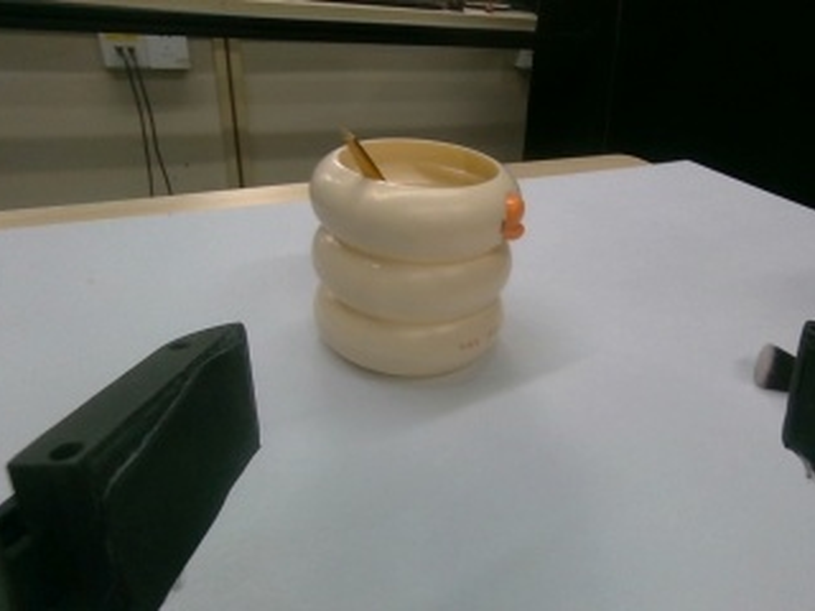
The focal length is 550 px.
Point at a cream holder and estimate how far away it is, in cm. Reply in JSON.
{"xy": [411, 255], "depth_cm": 24.2}
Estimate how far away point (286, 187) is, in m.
0.552
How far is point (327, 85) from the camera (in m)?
1.527
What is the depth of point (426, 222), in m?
0.234
